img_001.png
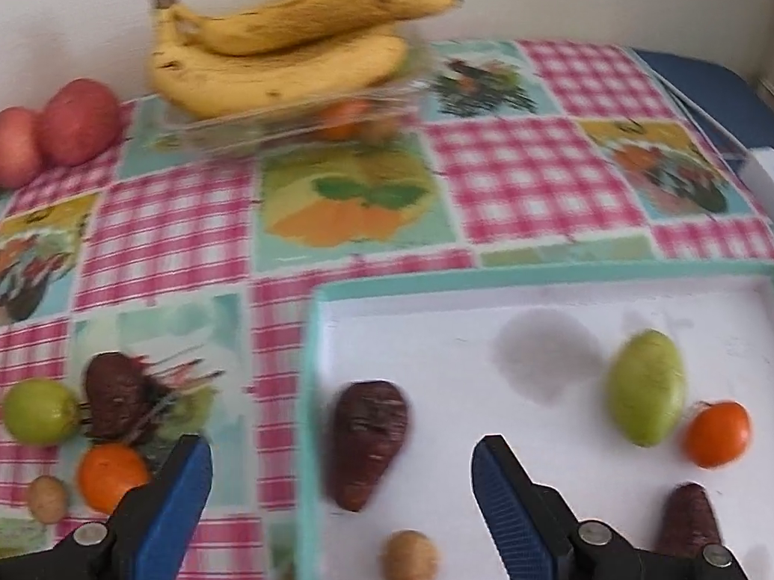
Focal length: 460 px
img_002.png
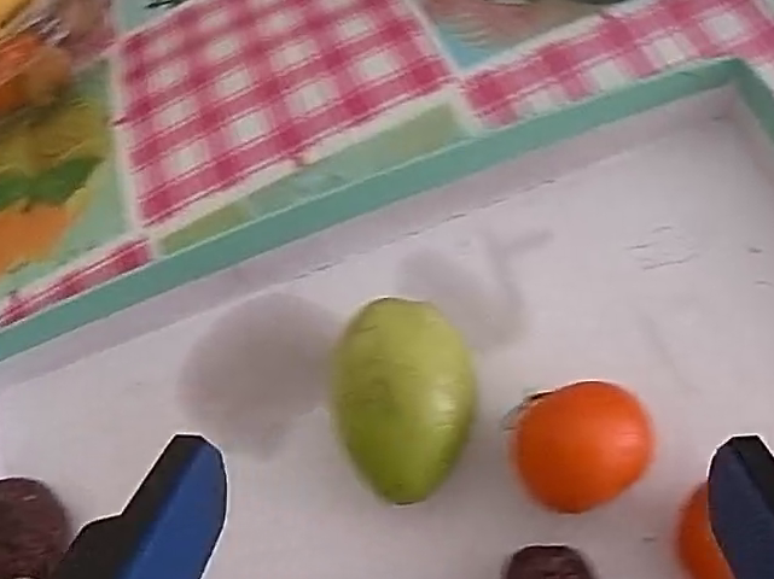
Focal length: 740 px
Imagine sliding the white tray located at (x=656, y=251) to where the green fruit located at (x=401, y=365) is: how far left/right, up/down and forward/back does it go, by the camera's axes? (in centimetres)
7.4 centimeters left; 2.8 centimeters down; 4.4 centimeters back
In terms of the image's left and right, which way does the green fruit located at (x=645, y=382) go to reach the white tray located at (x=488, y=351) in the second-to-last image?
Left
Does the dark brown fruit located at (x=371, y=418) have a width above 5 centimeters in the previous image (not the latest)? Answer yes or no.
No
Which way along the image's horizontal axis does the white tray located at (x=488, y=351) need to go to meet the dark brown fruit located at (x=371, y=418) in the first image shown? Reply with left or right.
Left
